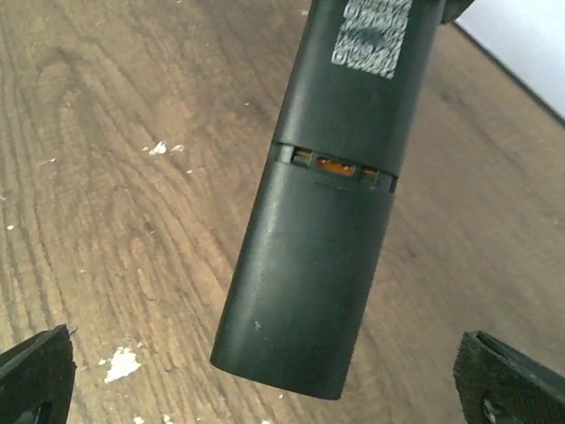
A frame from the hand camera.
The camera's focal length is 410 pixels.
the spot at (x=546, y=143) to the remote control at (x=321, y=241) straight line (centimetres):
38
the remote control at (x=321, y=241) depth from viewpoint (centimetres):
12
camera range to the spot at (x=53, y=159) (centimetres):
30
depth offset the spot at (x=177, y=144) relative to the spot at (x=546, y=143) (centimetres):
-7
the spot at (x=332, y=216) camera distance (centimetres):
12
